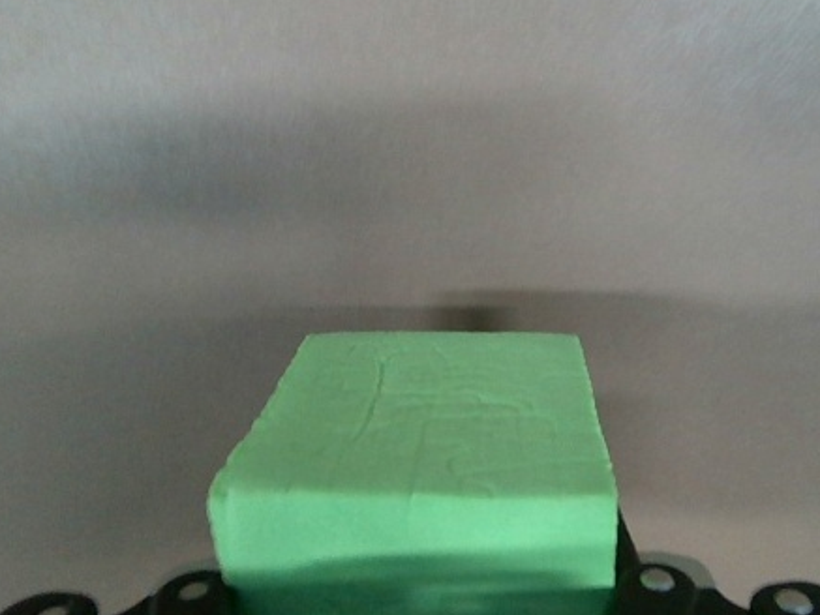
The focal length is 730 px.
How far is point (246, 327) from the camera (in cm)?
19.8
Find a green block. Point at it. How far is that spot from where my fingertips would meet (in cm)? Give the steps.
Where the fingertips would meet: at (446, 507), depth ≈ 16.4 cm
Green block: at (417, 503), depth ≈ 10.1 cm
Ahead = object depth − fingertip depth = 10.1 − 16.4 = -6.3 cm
Right of the fingertips ≈ 0.0 cm
Down from the fingertips ≈ -2.4 cm
Total distance = √(ahead² + right² + down²) = √((-6.3)² + 0.0² + (-2.4)²) = 6.7 cm
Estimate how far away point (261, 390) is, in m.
0.202
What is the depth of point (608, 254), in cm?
18.7
